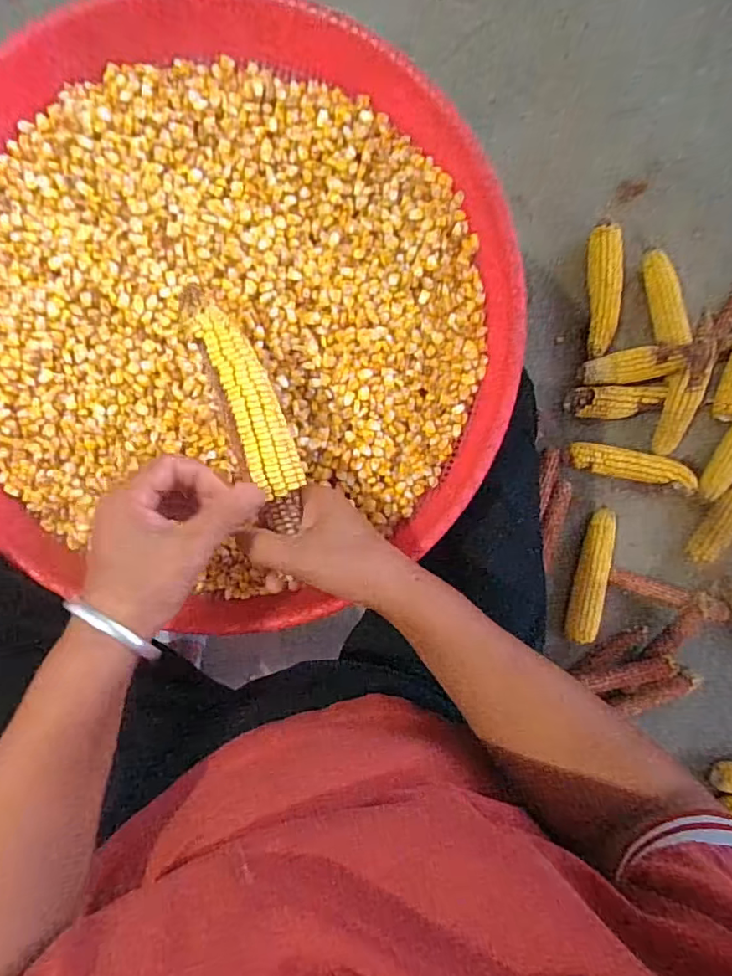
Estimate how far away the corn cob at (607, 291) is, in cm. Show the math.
Edge pixels: (604, 223), (604, 355)
True size ≈ 20.0 cm
Size in the image = 355 − 223 = 132 px
Focal length ≈ 550 px
Depth = focal length × true size ÷ size in the image = 550 × 20.0 ÷ 132 = 83.3 cm
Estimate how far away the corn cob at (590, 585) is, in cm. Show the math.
Edge pixels: (605, 507), (576, 645)
True size ≈ 22.2 cm
Size in the image = √((605 − 576)² + (645 − 507)²) = 141 px
Depth = focal length × true size ÷ size in the image = 550 × 22.2 ÷ 141 = 86.6 cm
